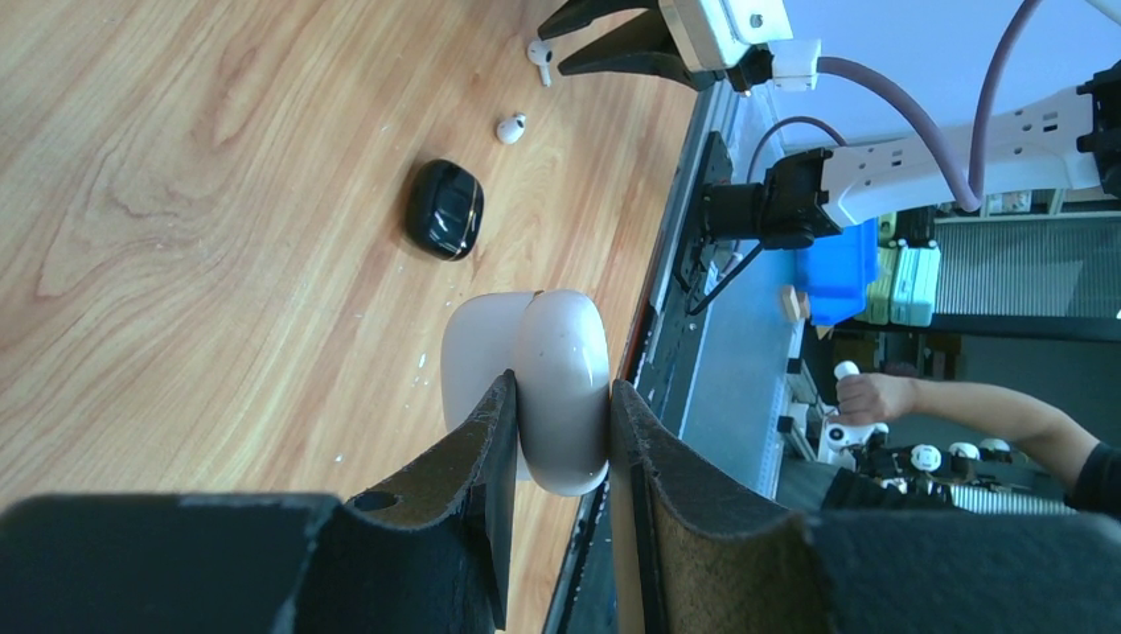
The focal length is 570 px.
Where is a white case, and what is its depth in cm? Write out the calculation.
Location: (920, 260)
Opposite edges: (910, 325), (919, 249)
Apparent span = √((919 - 910)² + (325 - 249)²) = 77 px
Actual span ≈ 51.7 cm
Distance = focal length · actual span / apparent span = 570 · 51.7 / 77 = 382.7 cm
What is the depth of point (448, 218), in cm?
31.2
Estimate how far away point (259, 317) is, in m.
0.252
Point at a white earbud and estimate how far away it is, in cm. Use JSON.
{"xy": [538, 52], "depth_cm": 39.9}
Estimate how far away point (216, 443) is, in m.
0.239
